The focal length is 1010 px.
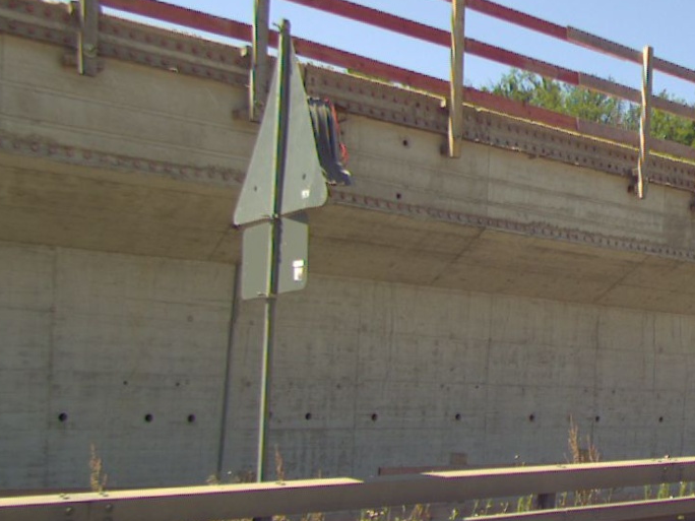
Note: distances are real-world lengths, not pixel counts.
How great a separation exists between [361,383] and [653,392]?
449 centimetres

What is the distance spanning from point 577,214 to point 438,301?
183 centimetres

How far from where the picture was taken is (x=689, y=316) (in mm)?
13486

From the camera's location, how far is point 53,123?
8.59 metres

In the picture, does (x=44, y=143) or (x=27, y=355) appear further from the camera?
(x=27, y=355)

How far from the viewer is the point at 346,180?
9057 millimetres

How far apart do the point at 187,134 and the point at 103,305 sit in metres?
1.77

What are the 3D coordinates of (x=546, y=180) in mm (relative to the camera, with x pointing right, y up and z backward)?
(2166, 860, -10985)

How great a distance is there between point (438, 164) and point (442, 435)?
3045mm

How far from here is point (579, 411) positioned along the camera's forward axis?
12.4m

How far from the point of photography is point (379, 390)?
11046mm

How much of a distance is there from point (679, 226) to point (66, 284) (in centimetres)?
693

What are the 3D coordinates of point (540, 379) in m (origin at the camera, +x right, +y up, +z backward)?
(2.36, -1.39, -12.15)

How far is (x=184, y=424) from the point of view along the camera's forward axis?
32.8ft

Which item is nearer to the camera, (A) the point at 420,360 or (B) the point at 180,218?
(B) the point at 180,218

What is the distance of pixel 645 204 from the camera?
11.7m

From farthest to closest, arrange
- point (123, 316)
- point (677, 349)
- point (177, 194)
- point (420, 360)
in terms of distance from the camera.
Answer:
point (677, 349) → point (420, 360) → point (123, 316) → point (177, 194)

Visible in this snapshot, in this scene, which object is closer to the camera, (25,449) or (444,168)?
(25,449)

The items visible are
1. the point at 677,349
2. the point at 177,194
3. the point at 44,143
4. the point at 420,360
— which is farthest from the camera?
the point at 677,349

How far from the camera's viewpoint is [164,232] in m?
9.69

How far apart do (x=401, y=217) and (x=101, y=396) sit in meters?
3.19

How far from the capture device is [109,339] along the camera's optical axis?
9737 millimetres

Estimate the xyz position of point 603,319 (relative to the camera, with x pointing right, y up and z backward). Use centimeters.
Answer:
(328, -70, -1269)
